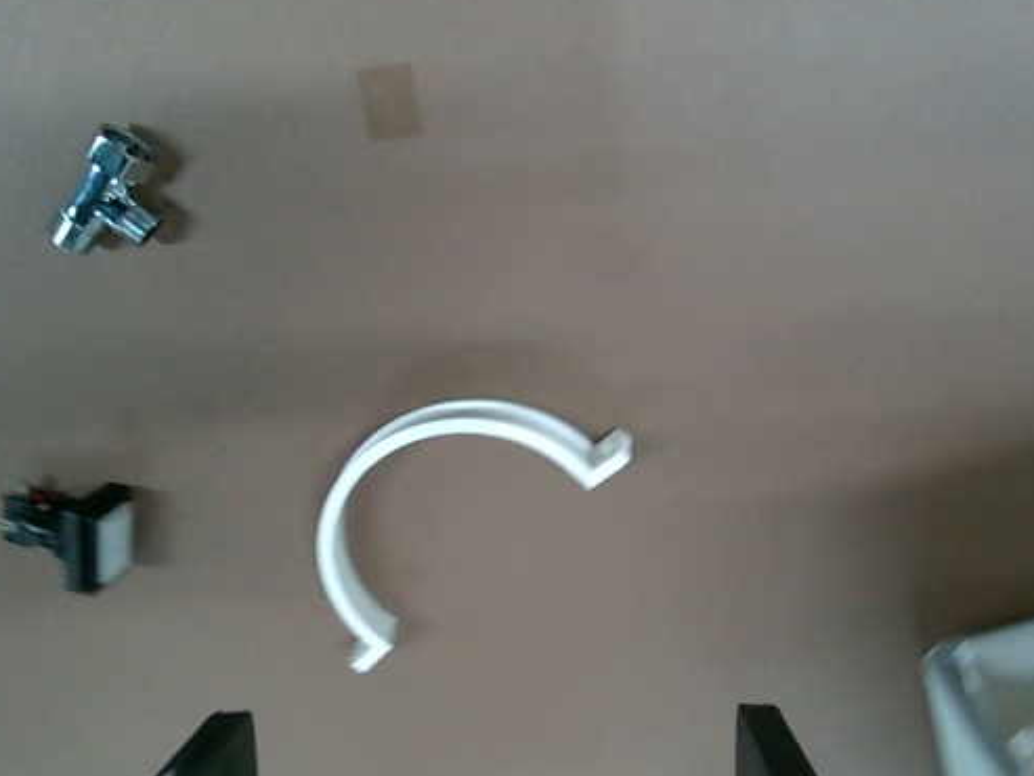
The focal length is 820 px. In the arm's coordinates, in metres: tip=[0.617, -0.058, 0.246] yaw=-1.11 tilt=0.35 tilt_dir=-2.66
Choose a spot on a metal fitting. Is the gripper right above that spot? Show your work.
Metal fitting: pixel (105, 198)
Where the gripper would land: (523, 322)
Error right in the image ≈ -0.178 m
Error up in the image ≈ 0.066 m
Image right, in the arm's axes = (cos(yaw), sin(yaw)) = (cos(-1.11), sin(-1.11)) = (0.445, -0.896)
Image up, in the arm's axes = (-sin(yaw), cos(yaw)) = (0.896, 0.445)
Move = error right × image right + error up × image up = -0.178 × (0.445, -0.896) + 0.066 × (0.896, 0.445) = (-0.020, 0.189) m
New position = tip + move = (0.617, -0.058) + (-0.020, 0.189) = (0.597, 0.131) m
Length of the move = √((-0.020)² + 0.189²) = 0.190 m
Lined up (within 0.02 m)? 0.190 ≥ 0.02, so no
